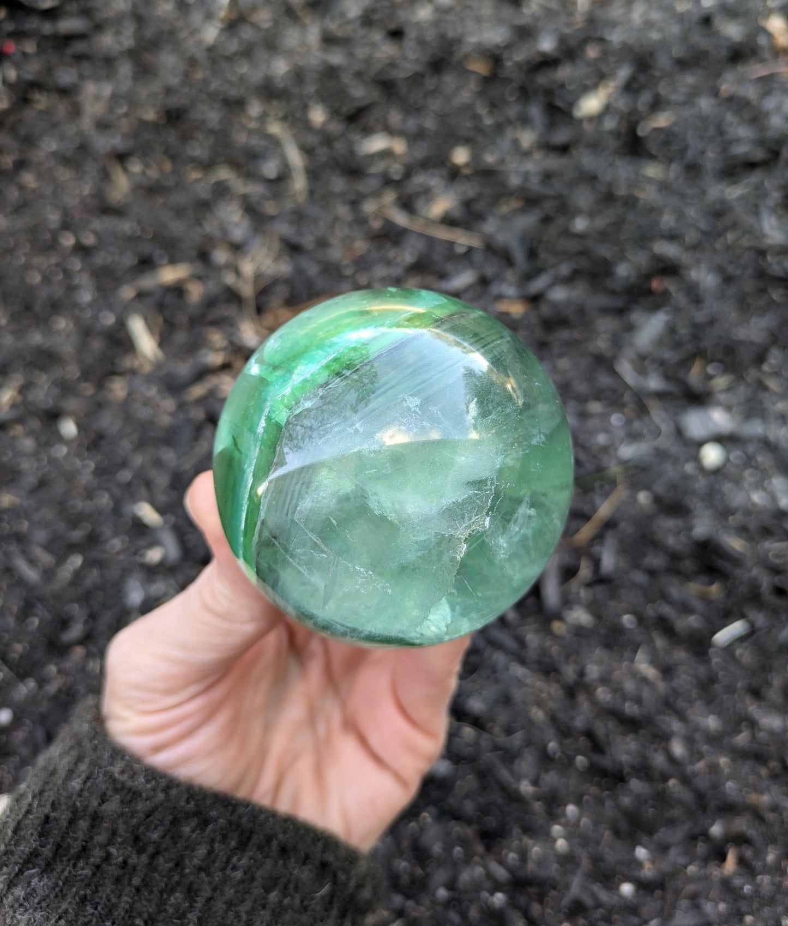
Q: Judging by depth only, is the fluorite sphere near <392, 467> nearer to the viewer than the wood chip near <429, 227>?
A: yes
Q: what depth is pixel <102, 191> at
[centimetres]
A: 43.9cm
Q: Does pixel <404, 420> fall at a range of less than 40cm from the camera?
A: yes
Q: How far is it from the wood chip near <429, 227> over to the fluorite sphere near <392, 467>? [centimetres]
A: 17.7cm
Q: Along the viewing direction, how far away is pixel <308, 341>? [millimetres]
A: 288mm
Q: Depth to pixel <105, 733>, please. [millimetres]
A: 323mm
